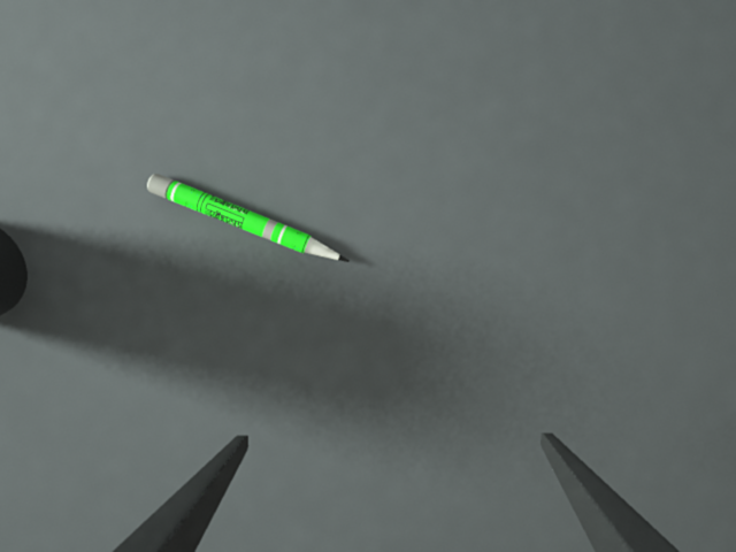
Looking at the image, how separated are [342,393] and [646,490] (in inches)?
7.89

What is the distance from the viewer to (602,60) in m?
0.228

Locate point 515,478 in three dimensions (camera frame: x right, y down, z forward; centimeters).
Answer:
(9.1, 12.5, 28.0)

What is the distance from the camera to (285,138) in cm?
24.4

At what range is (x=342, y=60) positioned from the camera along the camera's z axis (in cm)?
23.4

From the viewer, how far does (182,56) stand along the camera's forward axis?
0.780 ft

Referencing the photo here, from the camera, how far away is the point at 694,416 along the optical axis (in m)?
0.267

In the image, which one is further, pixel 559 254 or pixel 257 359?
pixel 257 359

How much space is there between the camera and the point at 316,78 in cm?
23.7

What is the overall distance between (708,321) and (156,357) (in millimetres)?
315

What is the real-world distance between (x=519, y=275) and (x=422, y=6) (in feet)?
0.479

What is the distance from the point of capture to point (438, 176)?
24.4cm

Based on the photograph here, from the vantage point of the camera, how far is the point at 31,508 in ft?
0.970

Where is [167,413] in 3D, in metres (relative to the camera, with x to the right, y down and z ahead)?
(-0.114, 0.079, 0.279)

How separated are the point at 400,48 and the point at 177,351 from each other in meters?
0.201

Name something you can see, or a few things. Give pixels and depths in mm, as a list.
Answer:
- pen (238, 216): 243 mm
